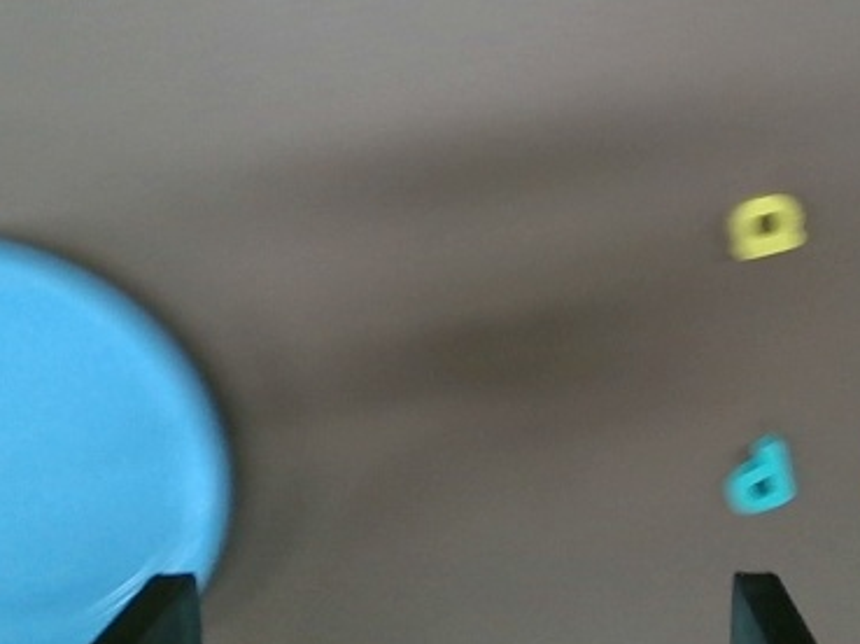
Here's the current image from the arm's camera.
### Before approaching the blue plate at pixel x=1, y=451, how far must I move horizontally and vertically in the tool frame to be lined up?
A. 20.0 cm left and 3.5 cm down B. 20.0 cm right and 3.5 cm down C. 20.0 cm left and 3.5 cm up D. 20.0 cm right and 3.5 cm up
A

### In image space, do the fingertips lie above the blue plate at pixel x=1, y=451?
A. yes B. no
B

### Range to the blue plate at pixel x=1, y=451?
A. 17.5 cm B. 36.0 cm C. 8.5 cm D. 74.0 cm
B

